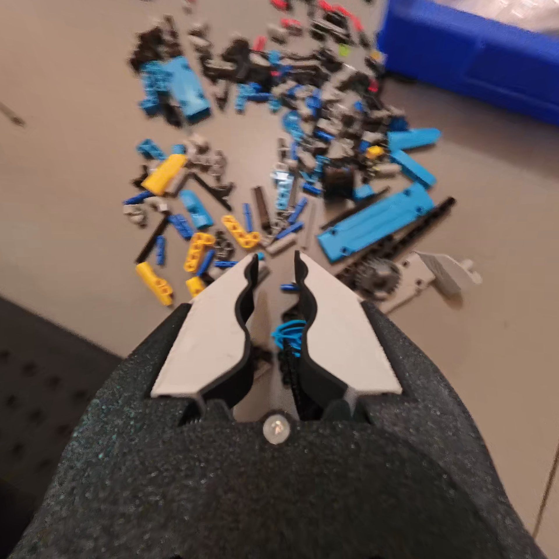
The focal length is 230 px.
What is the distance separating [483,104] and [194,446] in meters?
0.293

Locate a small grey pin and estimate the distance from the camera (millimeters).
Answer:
[281, 245], 180 millimeters

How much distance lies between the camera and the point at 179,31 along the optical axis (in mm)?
218

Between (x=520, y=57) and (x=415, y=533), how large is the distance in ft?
0.799

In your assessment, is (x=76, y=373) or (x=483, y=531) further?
(x=76, y=373)

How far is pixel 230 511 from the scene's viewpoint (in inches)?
1.59

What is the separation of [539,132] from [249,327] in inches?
10.86

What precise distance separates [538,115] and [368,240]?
6.32 inches

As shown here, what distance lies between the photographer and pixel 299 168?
0.618ft

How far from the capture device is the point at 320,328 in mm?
82

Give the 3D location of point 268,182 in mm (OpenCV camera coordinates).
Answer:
(-9, -80, 194)

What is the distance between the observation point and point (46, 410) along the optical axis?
15.9cm

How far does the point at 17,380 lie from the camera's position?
16.3cm

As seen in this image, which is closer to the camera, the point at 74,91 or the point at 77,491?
the point at 77,491

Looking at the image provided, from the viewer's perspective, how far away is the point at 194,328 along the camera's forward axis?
0.082 m

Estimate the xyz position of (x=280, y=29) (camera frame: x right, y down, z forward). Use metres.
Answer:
(0.001, -0.215, 0.202)

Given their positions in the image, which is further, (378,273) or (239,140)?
(239,140)

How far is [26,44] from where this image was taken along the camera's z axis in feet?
0.737
